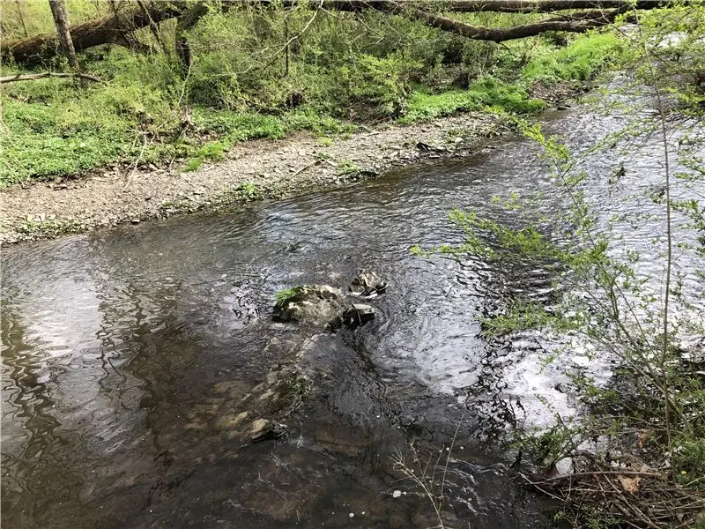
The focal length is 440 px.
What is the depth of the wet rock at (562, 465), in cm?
411.3
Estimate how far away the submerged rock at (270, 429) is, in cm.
474.2
